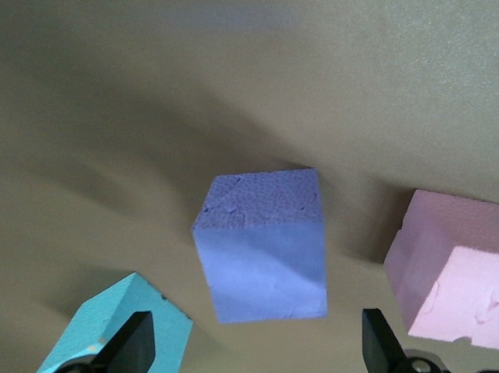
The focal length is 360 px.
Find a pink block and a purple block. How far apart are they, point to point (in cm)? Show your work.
Pink block: pixel (471, 276), depth ≈ 16.9 cm
Purple block: pixel (262, 249), depth ≈ 16.4 cm
Offset across the image ≈ 10.1 cm
Depth offset = 16.9 - 16.4 = 0.5 cm
Straight-line distance = sqrt(offset across the image^2 + depth offset^2) = sqrt(10.1^2 + 0.5^2) = 10.1 cm
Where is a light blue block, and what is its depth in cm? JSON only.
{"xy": [103, 319], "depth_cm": 21.8}
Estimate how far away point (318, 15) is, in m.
0.171
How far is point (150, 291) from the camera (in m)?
0.252
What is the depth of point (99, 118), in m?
0.196
